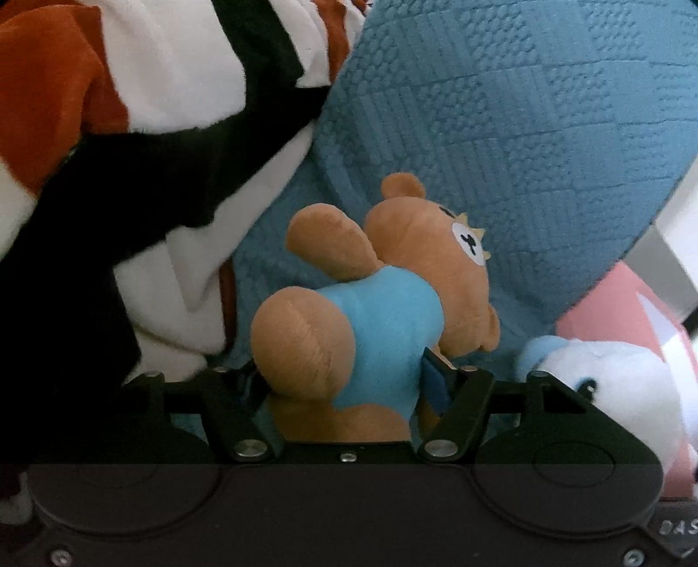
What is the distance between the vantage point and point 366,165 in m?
0.309

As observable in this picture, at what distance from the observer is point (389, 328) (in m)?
0.139

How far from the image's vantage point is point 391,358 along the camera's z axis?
0.133m

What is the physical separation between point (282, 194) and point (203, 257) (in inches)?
4.44

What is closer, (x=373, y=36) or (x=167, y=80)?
(x=167, y=80)

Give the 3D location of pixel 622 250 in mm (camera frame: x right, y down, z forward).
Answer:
(288, -35, 267)

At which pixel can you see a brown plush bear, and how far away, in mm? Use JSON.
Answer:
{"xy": [375, 305], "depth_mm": 144}

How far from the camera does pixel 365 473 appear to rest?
0.181ft

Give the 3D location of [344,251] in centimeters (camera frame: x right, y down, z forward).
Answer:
(-0.4, -1.6, 16.4)

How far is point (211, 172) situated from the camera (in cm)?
17.2

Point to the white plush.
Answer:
(611, 384)

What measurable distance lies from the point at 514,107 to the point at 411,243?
7.01 inches

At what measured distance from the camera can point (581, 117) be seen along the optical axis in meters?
0.223

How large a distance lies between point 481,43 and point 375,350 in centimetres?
27.3

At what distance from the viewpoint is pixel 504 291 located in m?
0.339

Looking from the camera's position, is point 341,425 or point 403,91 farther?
point 403,91

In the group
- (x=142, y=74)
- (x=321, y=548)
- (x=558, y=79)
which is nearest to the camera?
(x=321, y=548)

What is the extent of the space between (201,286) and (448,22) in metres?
0.292

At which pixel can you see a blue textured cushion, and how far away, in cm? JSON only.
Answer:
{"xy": [502, 131], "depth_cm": 25.9}

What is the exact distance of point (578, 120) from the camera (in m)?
0.225
